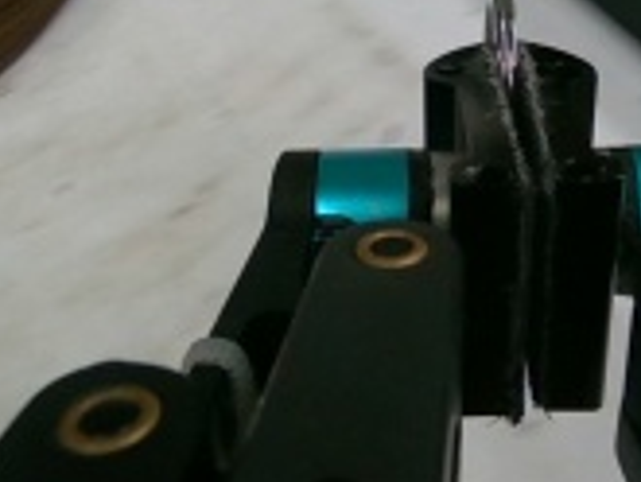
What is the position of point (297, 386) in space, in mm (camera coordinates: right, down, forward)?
(-1, 10, 62)

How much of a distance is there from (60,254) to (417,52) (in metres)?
0.09

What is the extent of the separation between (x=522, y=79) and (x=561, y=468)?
9.4 cm

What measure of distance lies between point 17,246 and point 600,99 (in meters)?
0.14

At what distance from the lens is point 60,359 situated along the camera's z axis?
0.17m

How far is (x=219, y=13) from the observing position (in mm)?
211

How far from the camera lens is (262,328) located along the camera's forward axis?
0.08m

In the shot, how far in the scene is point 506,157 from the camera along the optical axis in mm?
89

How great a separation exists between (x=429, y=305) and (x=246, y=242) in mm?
118

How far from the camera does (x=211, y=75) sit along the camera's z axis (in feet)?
0.67

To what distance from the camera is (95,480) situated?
58mm

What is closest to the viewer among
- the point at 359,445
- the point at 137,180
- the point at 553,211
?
the point at 359,445

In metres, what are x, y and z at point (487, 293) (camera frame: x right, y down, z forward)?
(0.018, 0.006, 0.090)

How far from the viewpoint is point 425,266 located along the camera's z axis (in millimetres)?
74

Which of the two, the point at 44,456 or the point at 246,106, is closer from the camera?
the point at 44,456

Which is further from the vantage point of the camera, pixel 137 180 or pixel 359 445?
pixel 137 180

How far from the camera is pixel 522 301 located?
9.0 cm

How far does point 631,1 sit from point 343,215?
0.465ft

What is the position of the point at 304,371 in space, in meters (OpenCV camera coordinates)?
(-0.001, 0.009, 0.064)

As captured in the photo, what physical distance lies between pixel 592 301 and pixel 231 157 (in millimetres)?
119

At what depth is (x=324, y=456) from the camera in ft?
0.18

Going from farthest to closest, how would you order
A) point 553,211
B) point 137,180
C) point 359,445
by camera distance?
1. point 137,180
2. point 553,211
3. point 359,445

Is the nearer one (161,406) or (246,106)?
(161,406)
